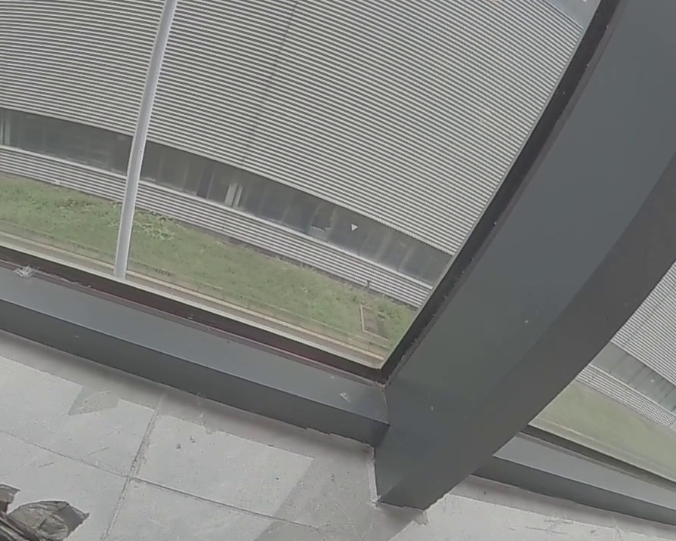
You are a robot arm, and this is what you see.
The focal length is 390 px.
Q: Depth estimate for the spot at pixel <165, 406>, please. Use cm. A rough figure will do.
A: 36cm or so.
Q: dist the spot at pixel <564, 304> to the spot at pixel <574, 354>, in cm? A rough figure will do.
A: I get 5cm.
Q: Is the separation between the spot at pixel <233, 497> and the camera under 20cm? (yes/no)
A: no
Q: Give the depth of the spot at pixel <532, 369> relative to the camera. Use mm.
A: The spot at pixel <532, 369> sits about 291mm away.
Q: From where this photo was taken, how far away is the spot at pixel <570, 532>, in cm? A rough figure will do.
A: I'd estimate 47cm.
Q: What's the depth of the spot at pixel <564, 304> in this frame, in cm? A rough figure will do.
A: I'd estimate 27cm.
